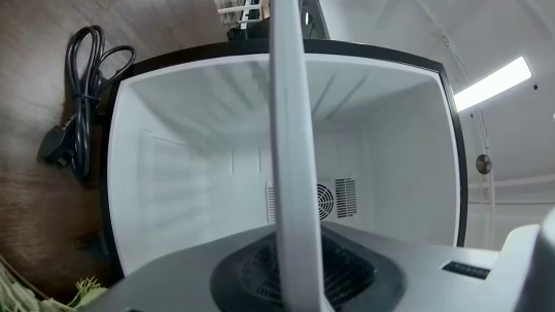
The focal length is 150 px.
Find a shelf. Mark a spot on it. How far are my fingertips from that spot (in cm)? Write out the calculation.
Where the fingertips would meet: at (309, 218), depth ≈ 11.0 cm
Shelf: at (282, 92), depth ≈ 7.2 cm
Ahead = object depth − fingertip depth = 7.2 − 11.0 = -3.8 cm
Right of the fingertips ≈ -1.6 cm
Down from the fingertips ≈ -8.0 cm
Total distance = √(ahead² + right² + down²) = √((-3.8)² + (-1.6)² + (-8.0)²) = 9.0 cm
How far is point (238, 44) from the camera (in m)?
0.128
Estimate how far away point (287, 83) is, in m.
0.073
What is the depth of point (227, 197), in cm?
30.0
